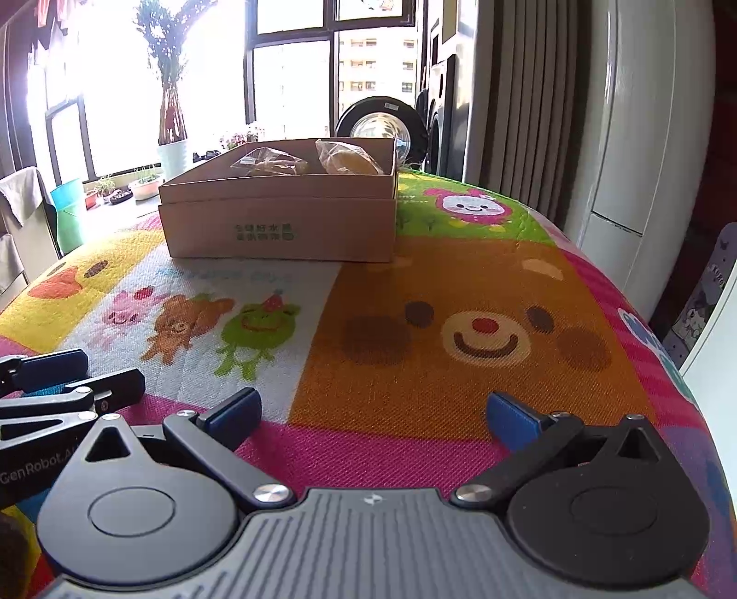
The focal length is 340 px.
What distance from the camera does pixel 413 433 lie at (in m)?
0.14

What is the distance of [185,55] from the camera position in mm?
1838

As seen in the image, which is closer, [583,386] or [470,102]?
[583,386]

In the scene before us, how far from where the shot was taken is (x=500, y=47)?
0.62m

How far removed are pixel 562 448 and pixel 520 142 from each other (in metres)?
0.90

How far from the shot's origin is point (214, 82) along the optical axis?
7.085 ft

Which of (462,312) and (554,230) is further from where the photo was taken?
(554,230)

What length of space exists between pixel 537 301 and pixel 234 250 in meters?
0.23

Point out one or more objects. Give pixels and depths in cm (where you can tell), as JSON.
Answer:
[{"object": "box", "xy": [281, 231], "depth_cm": 24.9}, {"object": "white appliance", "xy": [645, 138]}]

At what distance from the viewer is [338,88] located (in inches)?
88.23

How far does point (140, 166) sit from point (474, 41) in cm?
324.2

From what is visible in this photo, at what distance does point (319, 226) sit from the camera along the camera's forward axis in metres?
0.24

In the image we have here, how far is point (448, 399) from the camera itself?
6.08 inches

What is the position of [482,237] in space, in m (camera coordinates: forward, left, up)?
(0.297, -0.101, 0.065)

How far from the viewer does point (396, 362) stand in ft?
0.57

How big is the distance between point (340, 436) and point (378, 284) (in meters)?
0.12

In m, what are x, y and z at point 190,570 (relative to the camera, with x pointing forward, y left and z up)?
(0.033, 0.026, -0.038)

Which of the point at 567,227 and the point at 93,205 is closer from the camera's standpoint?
the point at 567,227
